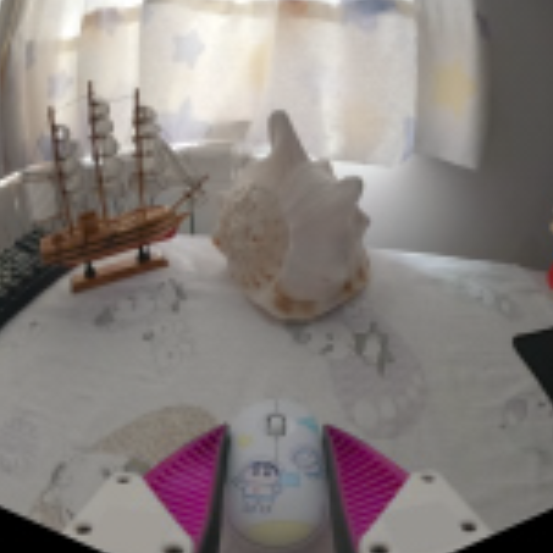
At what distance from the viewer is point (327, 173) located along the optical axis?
0.299 meters

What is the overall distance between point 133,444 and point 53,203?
0.862ft

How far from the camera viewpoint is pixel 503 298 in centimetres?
37.1

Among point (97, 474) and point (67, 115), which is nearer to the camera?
point (97, 474)

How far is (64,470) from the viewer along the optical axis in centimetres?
15.6

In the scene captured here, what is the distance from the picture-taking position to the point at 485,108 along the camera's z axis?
44.4cm

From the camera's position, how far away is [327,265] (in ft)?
0.992

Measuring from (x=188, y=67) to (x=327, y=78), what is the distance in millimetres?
261

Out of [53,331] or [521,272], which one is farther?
[521,272]

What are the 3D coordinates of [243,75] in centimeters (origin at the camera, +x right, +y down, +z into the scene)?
(-6.6, -40.6, 54.6)

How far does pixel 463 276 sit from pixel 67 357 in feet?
1.660

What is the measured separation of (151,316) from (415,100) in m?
0.551

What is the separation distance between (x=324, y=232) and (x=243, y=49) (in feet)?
1.601

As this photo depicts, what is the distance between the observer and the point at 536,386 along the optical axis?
234 mm

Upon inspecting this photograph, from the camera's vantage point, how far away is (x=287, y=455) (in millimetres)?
123

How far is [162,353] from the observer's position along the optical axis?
268mm

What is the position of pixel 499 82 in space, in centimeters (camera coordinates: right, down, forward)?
(49.7, -45.9, 47.4)

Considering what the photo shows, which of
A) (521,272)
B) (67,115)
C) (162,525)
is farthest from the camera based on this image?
(67,115)

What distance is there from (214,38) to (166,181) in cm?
39.1

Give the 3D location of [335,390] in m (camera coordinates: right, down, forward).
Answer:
(0.047, 0.090, 0.243)

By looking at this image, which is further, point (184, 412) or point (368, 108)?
point (368, 108)

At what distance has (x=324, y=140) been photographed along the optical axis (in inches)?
20.94

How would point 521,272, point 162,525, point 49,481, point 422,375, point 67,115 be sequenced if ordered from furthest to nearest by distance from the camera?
point 67,115, point 521,272, point 422,375, point 49,481, point 162,525
